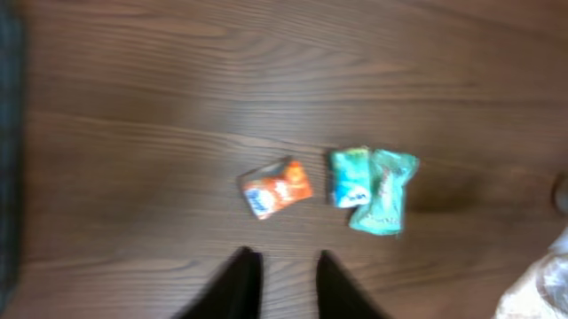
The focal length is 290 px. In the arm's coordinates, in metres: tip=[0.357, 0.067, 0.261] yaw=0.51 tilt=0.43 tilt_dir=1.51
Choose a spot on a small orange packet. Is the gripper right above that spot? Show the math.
Small orange packet: pixel (275, 185)
Where the gripper would land: (231, 166)
Offset right in the image ≈ 0.049 m
Offset up in the image ≈ -0.019 m
Image right, in the arm's axes = (cos(yaw), sin(yaw)) = (cos(0.51), sin(0.51)) = (0.873, 0.488)
Image up, in the arm's axes = (-sin(yaw), cos(yaw)) = (-0.488, 0.873)
Move = offset right * image right + offset up * image up = 0.049 * (0.873, 0.488) + (-0.019) * (-0.488, 0.873) = (0.052, 0.007) m
Goal = tip + move = (0.357, 0.067) + (0.052, 0.007) = (0.409, 0.074) m
Distance to move = sqrt(0.052^2 + 0.007^2) = 0.052 m
Lined up (within 0.02 m)? 0.052 >= 0.02, so no
